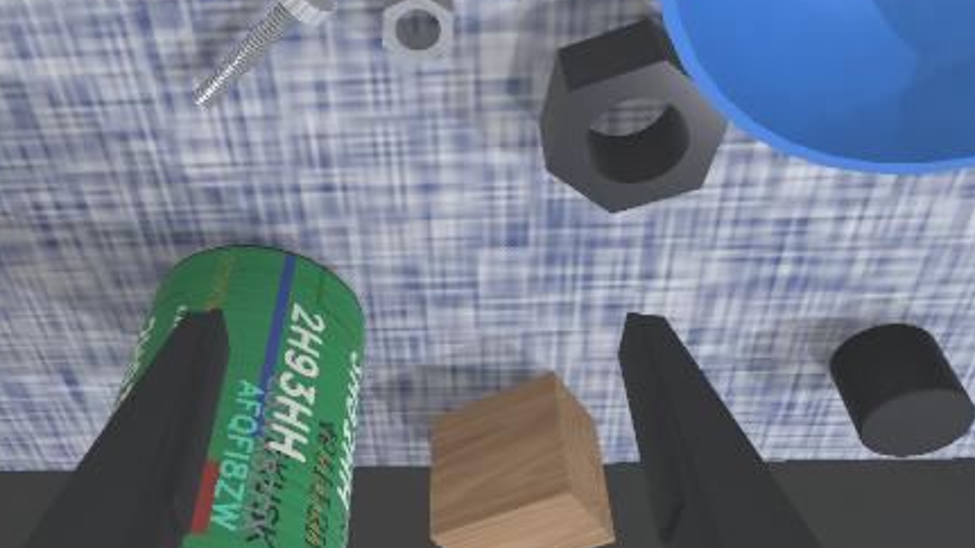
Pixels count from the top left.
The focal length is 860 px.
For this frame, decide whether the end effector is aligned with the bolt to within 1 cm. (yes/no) no
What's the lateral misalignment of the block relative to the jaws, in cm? 2.9 to the right
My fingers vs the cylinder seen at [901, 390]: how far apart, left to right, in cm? 13.8 to the right
